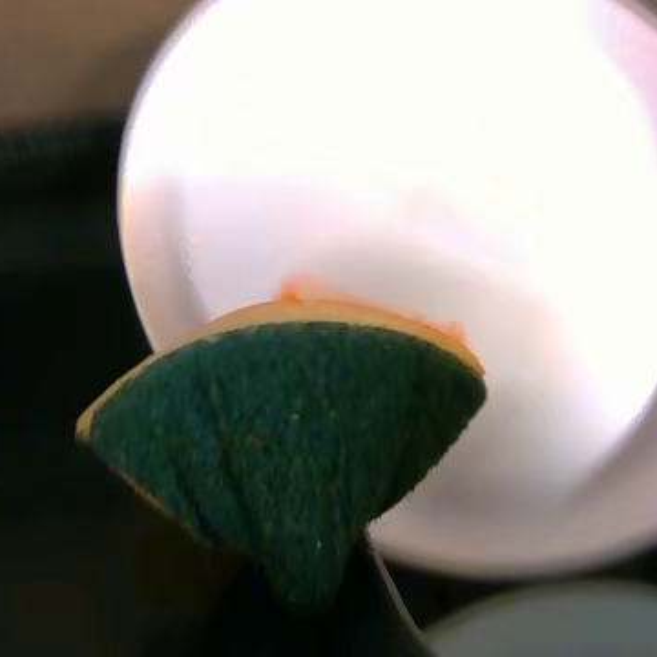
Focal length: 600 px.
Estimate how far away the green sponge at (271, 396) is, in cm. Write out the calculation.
Real span ≈ 3.5 cm
Endpoints: (191, 336), (402, 495)
Apparent span = √((402 - 191)² + (495 - 336)²) = 264 px
Depth = focal length · real span / apparent span = 600 · 3.5 / 264 = 8.0 cm
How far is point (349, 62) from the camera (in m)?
0.185
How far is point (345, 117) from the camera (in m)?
0.187
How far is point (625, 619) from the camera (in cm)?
14.9
